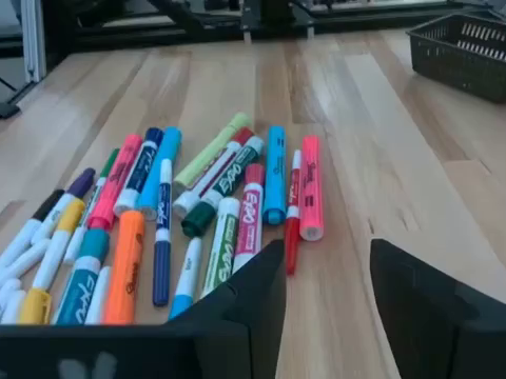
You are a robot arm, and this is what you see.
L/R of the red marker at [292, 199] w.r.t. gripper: left
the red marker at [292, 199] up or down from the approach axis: down
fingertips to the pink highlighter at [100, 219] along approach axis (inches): 5.8
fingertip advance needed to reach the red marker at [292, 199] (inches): 6.3
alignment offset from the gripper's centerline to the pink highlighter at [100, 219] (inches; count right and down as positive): -6.5, 2.3
